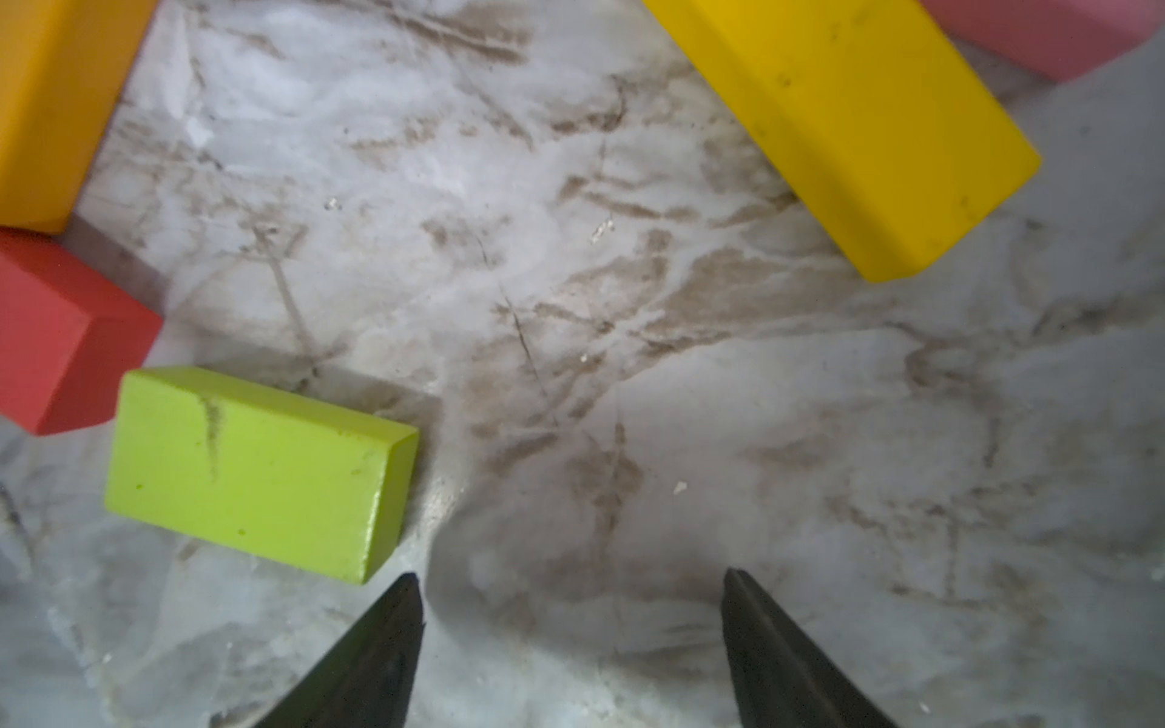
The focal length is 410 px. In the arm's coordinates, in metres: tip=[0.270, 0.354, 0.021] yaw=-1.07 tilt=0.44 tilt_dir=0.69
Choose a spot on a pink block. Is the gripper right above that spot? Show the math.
Pink block: at (1057, 36)
Spot straight below the gripper: (578, 585)
Gap right in the image: about 0.092 m
Gap up in the image: about 0.110 m
Image right, in the arm's axes = (cos(yaw), sin(yaw)) = (cos(-1.07), sin(-1.07)) = (0.480, -0.877)
Image up, in the arm's axes = (-sin(yaw), cos(yaw)) = (0.877, 0.480)
Move = gap right * image right + gap up * image up = 0.092 * (0.480, -0.877) + 0.110 * (0.877, 0.480) = (0.141, -0.028) m
Target = tip + move = (0.270, 0.354) + (0.141, -0.028) = (0.411, 0.326) m
Distance to move = sqrt(0.141^2 + (-0.028)^2) = 0.144 m
Lined up (within 0.02 m)? 0.144 >= 0.02, so no
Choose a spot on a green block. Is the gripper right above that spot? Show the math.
Green block: at (249, 466)
Spot straight below the gripper: (578, 585)
Gap right in the image: about -0.068 m
Gap up in the image: about 0.029 m
Image right, in the arm's axes = (cos(yaw), sin(yaw)) = (cos(-1.07), sin(-1.07)) = (0.480, -0.877)
Image up, in the arm's axes = (-sin(yaw), cos(yaw)) = (0.877, 0.480)
Move = gap right * image right + gap up * image up = -0.068 * (0.480, -0.877) + 0.029 * (0.877, 0.480) = (-0.007, 0.074) m
Target = tip + move = (0.270, 0.354) + (-0.007, 0.074) = (0.263, 0.428) m
Distance to move = sqrt((-0.007)^2 + 0.074^2) = 0.074 m
Lined up (within 0.02 m)? 0.074 >= 0.02, so no
